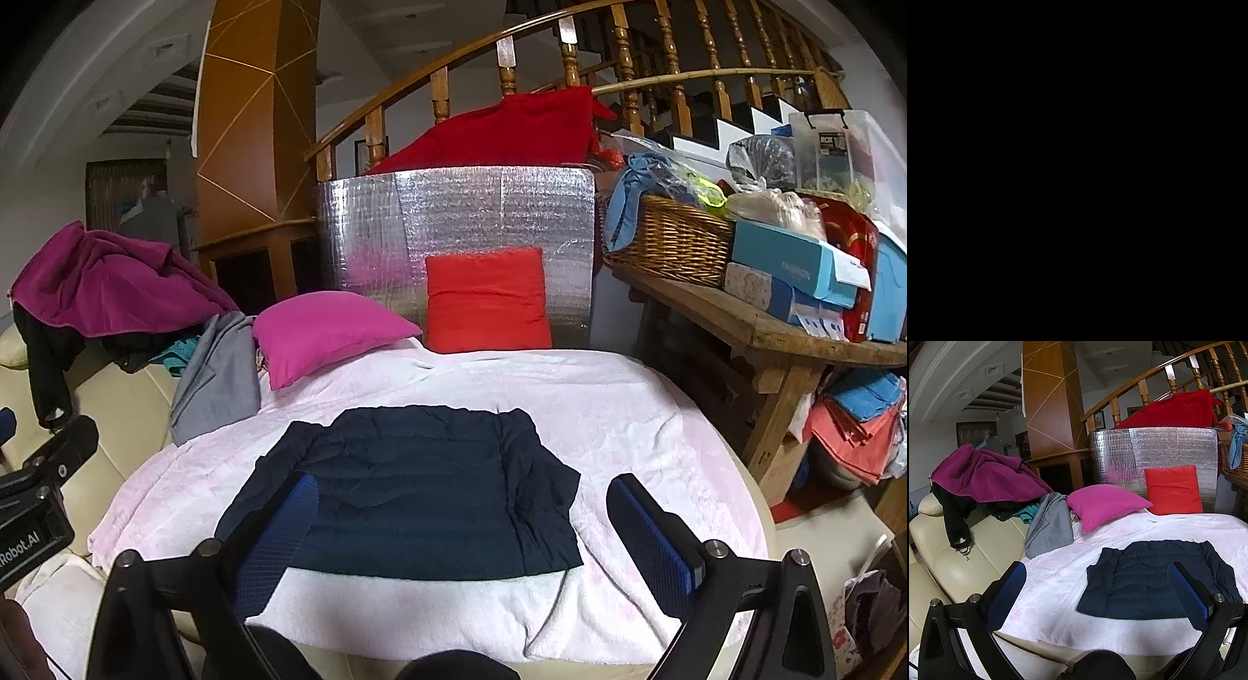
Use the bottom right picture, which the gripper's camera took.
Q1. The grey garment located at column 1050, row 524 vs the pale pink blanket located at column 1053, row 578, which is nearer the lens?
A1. the pale pink blanket

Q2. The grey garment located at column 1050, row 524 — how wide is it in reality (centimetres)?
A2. ~23.9 cm

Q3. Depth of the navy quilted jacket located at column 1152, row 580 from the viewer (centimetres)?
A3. ~42.3 cm

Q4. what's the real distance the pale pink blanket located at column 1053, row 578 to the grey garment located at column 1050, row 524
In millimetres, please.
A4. ~337 mm

